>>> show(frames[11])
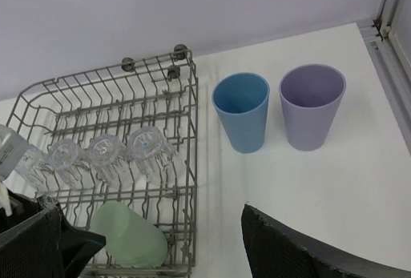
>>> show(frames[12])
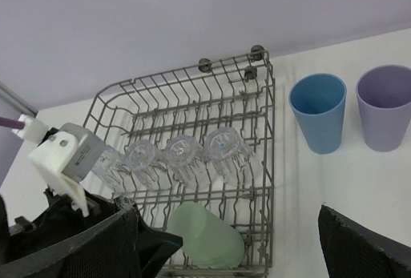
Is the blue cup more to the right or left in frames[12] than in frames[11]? right
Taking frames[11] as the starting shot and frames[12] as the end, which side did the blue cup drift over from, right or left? left
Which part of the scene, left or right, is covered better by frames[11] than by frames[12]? right
